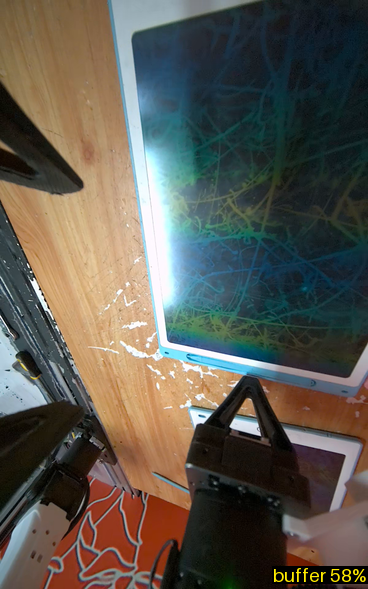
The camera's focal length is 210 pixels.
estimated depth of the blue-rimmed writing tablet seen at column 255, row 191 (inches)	5.4
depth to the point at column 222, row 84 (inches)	4.7
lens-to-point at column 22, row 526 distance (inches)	12.7
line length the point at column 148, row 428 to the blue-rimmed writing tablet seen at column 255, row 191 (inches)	15.6
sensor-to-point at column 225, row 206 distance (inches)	5.9
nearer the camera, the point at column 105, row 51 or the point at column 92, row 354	point at column 105, row 51
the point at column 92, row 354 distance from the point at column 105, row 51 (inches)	12.1
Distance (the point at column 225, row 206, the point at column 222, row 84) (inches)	2.6
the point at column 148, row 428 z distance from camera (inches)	14.4
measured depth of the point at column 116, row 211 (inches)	7.1
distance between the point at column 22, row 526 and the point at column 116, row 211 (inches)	19.4
